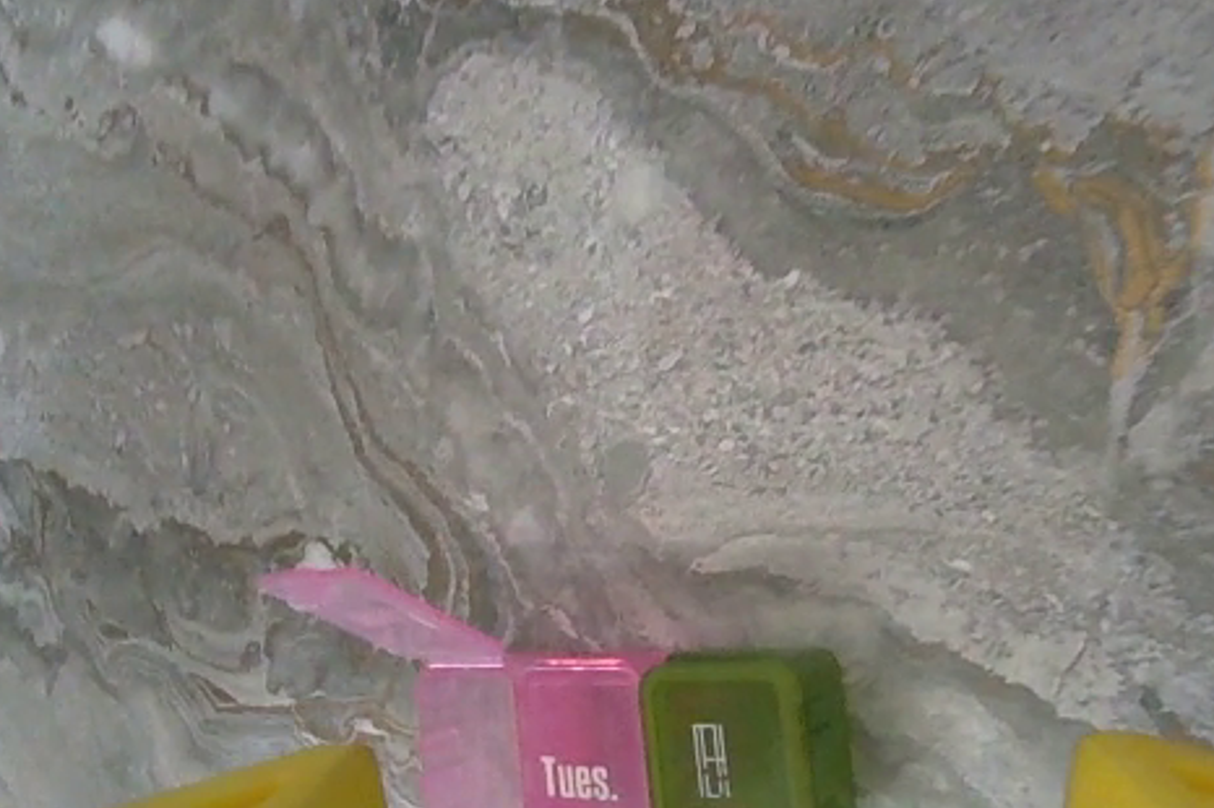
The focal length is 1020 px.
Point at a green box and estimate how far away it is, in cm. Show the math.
Position in the image: (748, 728)
Edges: (652, 797), (851, 781)
Apparent span = √((851 − 652)² + (797 − 781)²) = 200 px
Physical span ≈ 3.3 cm
Depth = focal length × physical span / apparent span = 1020 × 3.3 / 200 = 16.8 cm
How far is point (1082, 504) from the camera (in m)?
0.156
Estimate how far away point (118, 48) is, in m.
0.304
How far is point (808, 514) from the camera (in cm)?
18.1
